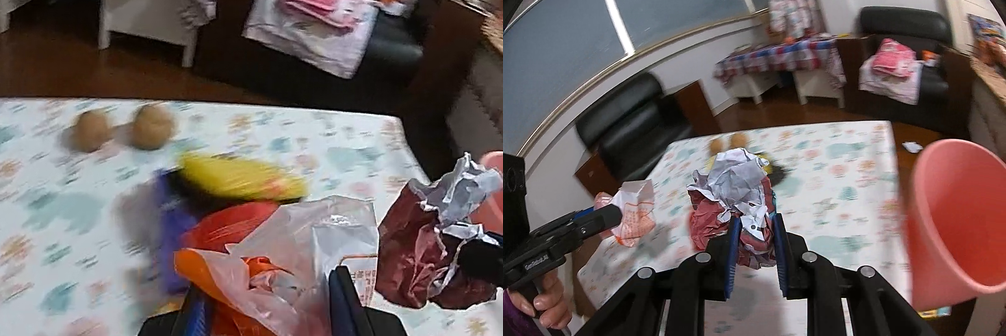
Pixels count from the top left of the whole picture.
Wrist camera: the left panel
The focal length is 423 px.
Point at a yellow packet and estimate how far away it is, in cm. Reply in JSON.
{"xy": [237, 181], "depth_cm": 25.9}
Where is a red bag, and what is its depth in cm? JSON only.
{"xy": [229, 225], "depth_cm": 22.5}
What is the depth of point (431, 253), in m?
0.18
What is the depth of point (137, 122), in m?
0.34
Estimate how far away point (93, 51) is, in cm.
149.2
